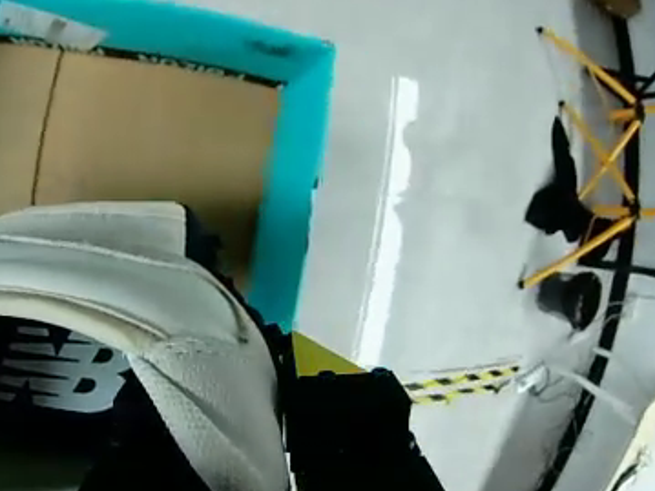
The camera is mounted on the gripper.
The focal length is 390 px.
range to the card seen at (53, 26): 24 centimeters
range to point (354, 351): 141 centimeters
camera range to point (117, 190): 36 centimeters
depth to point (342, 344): 139 centimeters
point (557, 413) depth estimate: 208 centimeters
